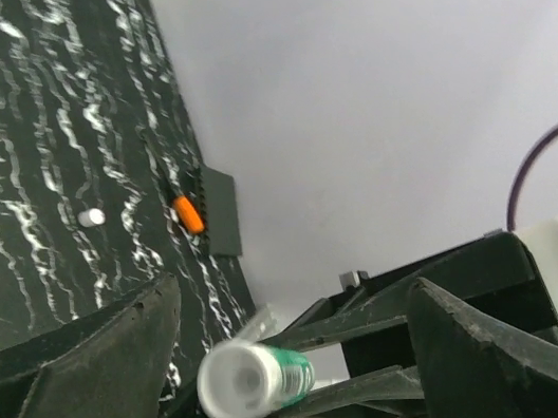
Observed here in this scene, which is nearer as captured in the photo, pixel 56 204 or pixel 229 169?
pixel 56 204

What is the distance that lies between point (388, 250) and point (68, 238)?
522 mm

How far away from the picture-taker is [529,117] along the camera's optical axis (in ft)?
2.165

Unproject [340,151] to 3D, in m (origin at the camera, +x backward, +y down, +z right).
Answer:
(-0.809, -0.101, 0.110)

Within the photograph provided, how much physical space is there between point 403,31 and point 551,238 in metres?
0.606

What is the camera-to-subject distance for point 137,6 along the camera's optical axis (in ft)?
2.645

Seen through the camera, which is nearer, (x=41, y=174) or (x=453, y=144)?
(x=41, y=174)

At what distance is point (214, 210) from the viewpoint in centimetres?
82.7

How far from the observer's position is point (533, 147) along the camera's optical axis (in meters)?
0.667

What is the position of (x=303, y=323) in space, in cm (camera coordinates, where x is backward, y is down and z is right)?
(-20.7, 5.2, 1.2)

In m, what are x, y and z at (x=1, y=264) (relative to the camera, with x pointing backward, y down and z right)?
(-0.487, 0.059, -0.291)

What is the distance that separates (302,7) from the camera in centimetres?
78.0

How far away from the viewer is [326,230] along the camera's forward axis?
2.812ft

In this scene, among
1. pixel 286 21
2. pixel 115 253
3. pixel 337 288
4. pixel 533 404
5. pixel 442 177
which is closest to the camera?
pixel 533 404

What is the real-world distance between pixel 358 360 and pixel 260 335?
727 mm

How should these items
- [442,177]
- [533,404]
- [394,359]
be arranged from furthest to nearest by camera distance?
[442,177] → [394,359] → [533,404]

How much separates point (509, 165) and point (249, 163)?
1.495 ft

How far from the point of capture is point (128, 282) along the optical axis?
0.636 m

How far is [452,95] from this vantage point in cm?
70.8

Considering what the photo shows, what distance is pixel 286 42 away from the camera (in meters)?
0.803

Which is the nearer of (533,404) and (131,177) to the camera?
(533,404)

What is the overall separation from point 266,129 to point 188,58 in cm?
20.4

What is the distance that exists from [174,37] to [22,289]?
0.556 metres
